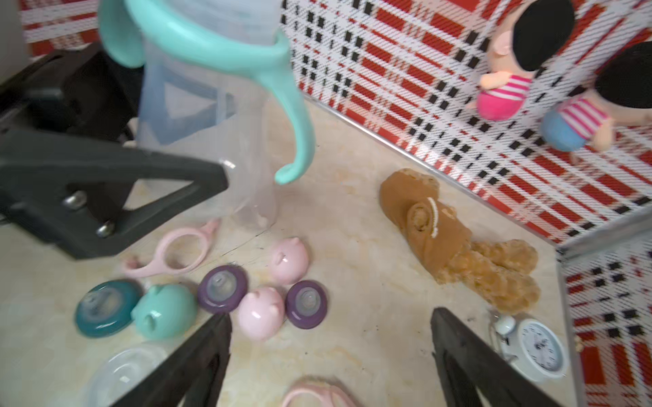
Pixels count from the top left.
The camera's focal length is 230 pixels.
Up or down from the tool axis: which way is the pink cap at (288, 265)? Down.
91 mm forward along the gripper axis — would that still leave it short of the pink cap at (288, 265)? Yes.
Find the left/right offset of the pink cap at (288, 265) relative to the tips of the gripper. Left 64 mm.
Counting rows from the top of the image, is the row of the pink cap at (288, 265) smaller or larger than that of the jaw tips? Smaller.
